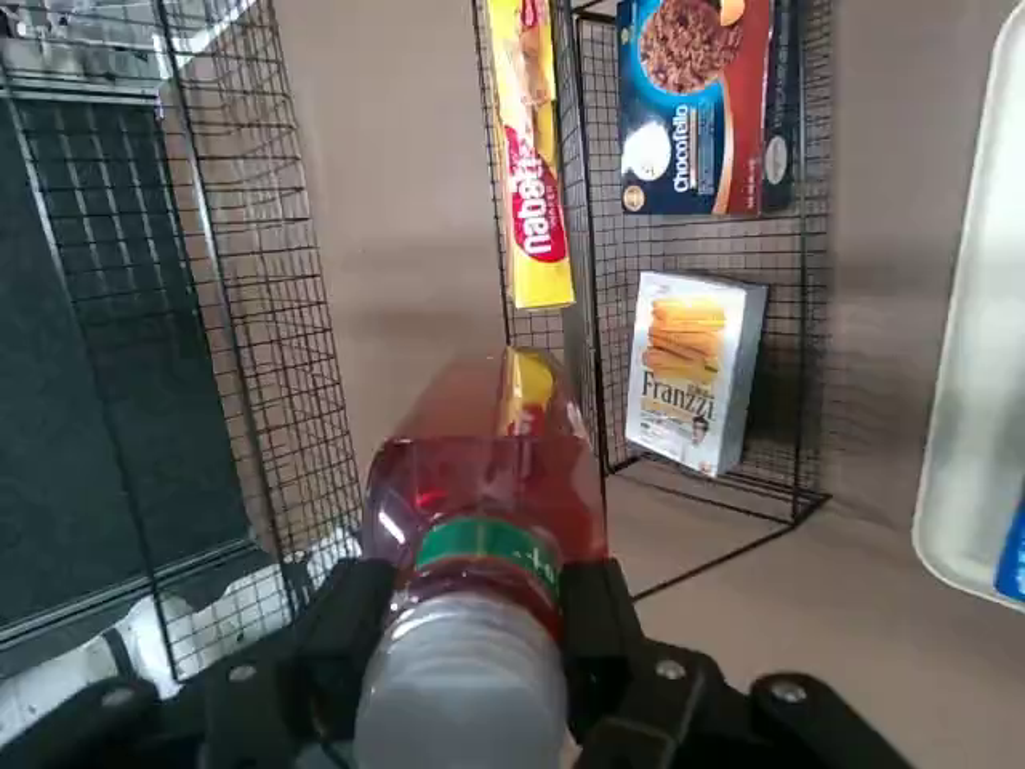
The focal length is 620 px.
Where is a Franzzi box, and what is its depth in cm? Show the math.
Position in the image: (692, 374)
Edges: (676, 462), (705, 276)
Size in pixels = √((705 - 676)² + (462 - 276)²) = 188 px
True size ≈ 15.9 cm
Distance from the camera = focal length · true size / size in pixels = 620 · 15.9 / 188 = 52.4 cm
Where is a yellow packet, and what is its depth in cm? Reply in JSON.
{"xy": [529, 161], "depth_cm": 35.4}
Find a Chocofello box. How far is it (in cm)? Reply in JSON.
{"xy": [697, 104], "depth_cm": 43.1}
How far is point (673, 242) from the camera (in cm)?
54.1
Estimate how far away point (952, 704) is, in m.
0.462
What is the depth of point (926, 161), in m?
0.394
